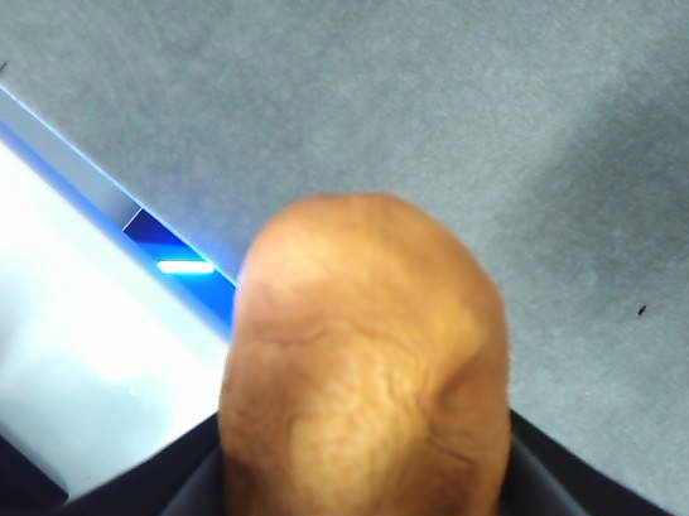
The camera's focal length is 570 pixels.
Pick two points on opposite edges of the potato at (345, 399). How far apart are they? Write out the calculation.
True span ≈ 5.0 cm
Opposite edges: (221, 399), (507, 399)
Span in the image = 507 - 221 = 286 px
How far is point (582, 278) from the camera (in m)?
0.29
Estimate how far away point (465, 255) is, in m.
0.10
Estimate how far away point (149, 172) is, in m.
0.30
